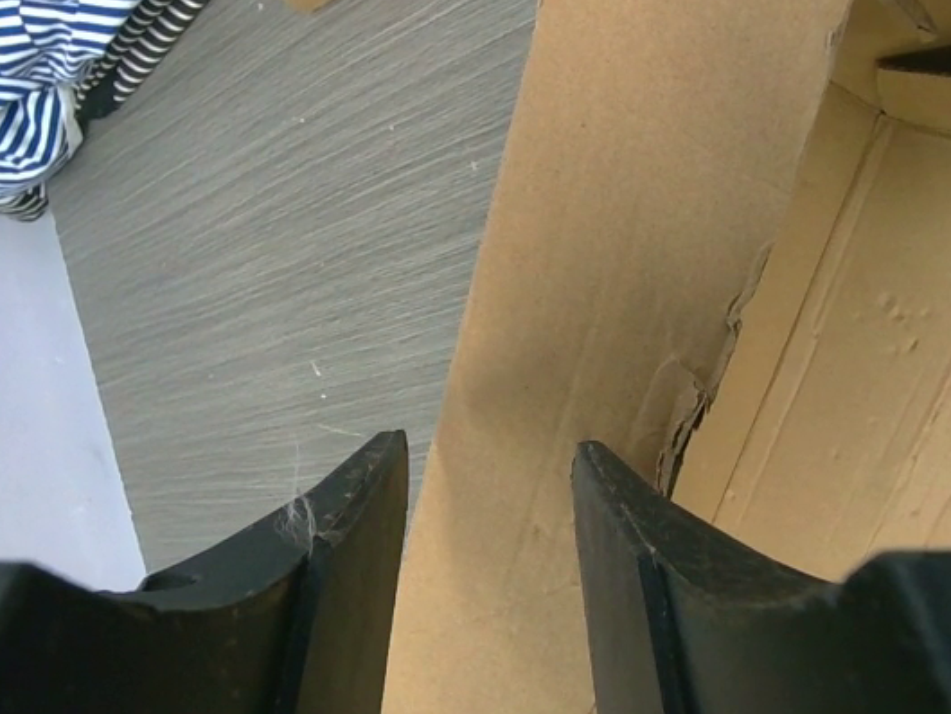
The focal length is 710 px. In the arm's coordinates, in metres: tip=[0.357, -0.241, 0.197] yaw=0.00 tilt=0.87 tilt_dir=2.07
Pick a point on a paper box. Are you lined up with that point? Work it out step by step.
Paper box: at (707, 98)
Spot straight below the gripper: (502, 435)
Offset right in the picture ≈ 0.043 m
Offset up in the picture ≈ 0.067 m
Picture right, in the arm's axes = (cos(yaw), sin(yaw)) = (cos(0.00), sin(0.00)) = (1.000, 0.000)
Picture up, in the arm's axes = (-sin(yaw), cos(yaw)) = (0.000, 1.000)
Move = offset right · picture right + offset up · picture up = 0.043 · (1.000, 0.000) + 0.067 · (0.000, 1.000) = (0.043, 0.067) m
Goal = tip + move = (0.357, -0.241) + (0.043, 0.067) = (0.400, -0.174) m
Distance to move = √(0.043² + 0.067²) = 0.080 m
Lined up (within 0.02 m)? 0.080 ≥ 0.02, so no
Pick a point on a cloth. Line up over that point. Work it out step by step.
Cloth: at (33, 4)
Spot straight below the gripper: (502, 435)
Offset right in the picture ≈ -0.357 m
Offset up in the picture ≈ 0.179 m
Picture right, in the arm's axes = (cos(yaw), sin(yaw)) = (cos(0.00), sin(0.00)) = (1.000, 0.000)
Picture up, in the arm's axes = (-sin(yaw), cos(yaw)) = (0.000, 1.000)
Move = offset right · picture right + offset up · picture up = -0.357 · (1.000, 0.000) + 0.179 · (0.000, 1.000) = (-0.357, 0.179) m
Goal = tip + move = (0.357, -0.241) + (-0.357, 0.179) = (0.000, -0.062) m
Distance to move = √((-0.357)² + 0.179²) = 0.399 m
Lined up to begin with (within 0.02 m)? 0.399 ≥ 0.02, so no
